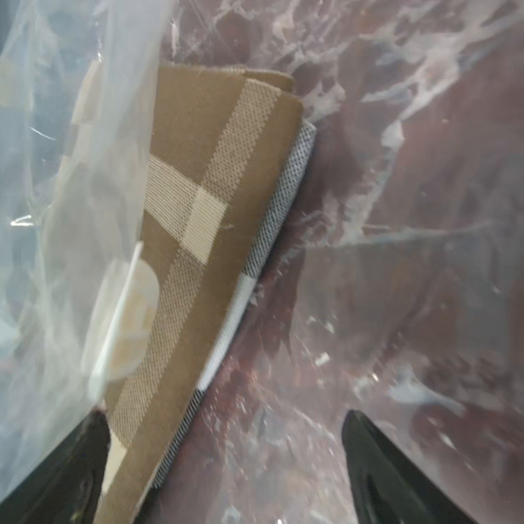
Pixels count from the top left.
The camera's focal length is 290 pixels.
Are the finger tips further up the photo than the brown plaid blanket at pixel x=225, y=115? no
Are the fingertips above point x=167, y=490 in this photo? yes
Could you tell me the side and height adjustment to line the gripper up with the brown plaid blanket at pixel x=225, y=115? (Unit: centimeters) right by 0.0 cm, up by 8.1 cm
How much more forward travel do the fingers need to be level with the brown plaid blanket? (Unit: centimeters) 10.8 cm
